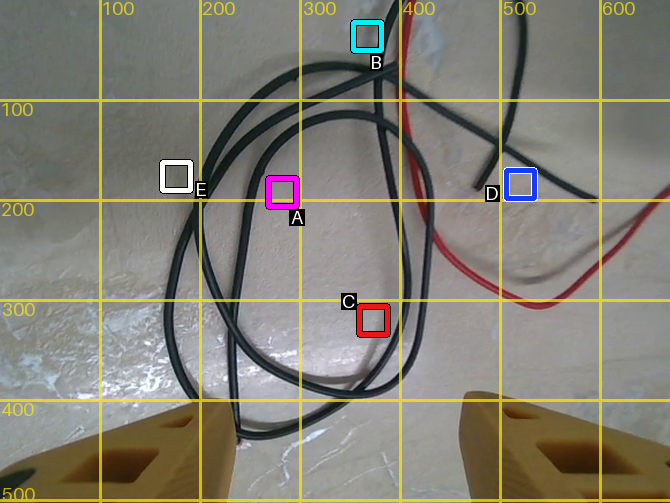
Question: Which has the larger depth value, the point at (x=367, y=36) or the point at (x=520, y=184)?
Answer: point at (x=520, y=184)

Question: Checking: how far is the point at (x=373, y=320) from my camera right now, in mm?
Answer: 187

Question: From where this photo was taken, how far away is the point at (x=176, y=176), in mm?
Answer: 149

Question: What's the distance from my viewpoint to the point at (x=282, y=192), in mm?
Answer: 162

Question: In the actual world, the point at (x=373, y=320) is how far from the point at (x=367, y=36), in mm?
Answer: 110

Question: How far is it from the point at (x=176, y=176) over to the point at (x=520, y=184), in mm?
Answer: 145

